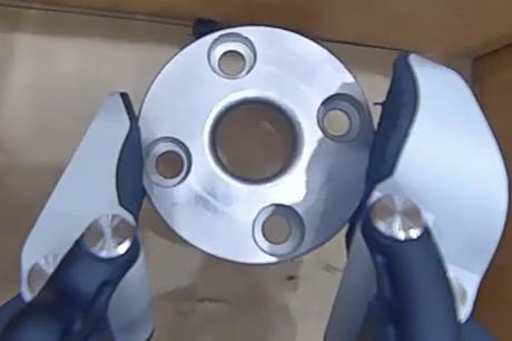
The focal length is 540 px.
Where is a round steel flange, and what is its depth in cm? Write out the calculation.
Location: (266, 195)
Opposite edges: (256, 27), (256, 263)
Apparent span = 263 - 27 = 236 px
Actual span ≈ 5.2 cm
Distance from the camera = focal length * actual span / apparent span = 540 * 5.2 / 236 = 11.9 cm
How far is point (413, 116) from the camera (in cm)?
9.6
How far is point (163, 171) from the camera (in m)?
0.12
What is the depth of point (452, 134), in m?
0.09
